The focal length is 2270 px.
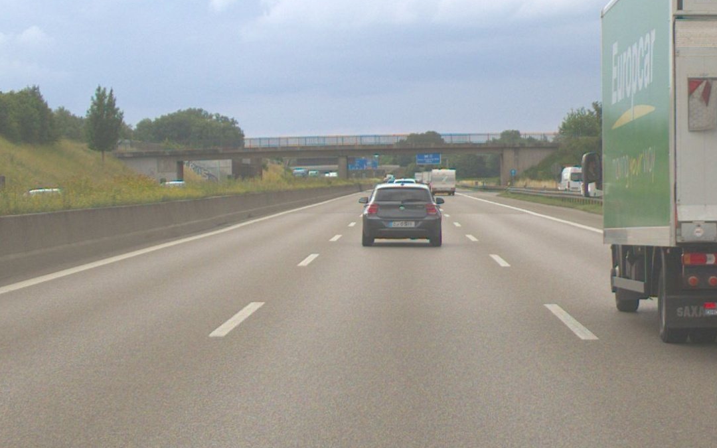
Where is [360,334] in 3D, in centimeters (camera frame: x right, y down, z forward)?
(2, 104, 2143)

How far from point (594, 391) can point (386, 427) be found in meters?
2.68

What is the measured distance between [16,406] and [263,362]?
3881 mm

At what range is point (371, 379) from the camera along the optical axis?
16889 mm

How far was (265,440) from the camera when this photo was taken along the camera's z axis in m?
13.1

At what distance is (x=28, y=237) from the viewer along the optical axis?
35.5 m

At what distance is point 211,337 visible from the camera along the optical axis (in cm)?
2120

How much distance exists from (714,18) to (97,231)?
2687cm

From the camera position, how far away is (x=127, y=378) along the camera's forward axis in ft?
55.4

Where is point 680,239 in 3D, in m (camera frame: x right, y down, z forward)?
(2.73, 0.13, 19.26)

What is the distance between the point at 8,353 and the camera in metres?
19.4

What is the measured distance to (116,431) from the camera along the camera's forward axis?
1344cm

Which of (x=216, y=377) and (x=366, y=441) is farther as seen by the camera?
(x=216, y=377)

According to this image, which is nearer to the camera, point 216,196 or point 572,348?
point 572,348

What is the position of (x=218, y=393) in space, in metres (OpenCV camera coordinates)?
(-0.96, 1.16, 15.65)

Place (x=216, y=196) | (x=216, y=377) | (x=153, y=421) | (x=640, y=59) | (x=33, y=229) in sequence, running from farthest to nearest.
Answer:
(x=216, y=196) → (x=33, y=229) → (x=640, y=59) → (x=216, y=377) → (x=153, y=421)

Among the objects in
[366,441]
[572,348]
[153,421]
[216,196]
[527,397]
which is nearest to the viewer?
[366,441]

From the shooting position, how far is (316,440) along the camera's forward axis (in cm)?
1311

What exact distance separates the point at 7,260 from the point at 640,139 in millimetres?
13481

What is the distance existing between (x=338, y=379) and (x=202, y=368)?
133cm

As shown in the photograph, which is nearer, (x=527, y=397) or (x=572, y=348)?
(x=527, y=397)

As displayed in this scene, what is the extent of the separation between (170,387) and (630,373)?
359cm

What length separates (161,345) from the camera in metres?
20.3
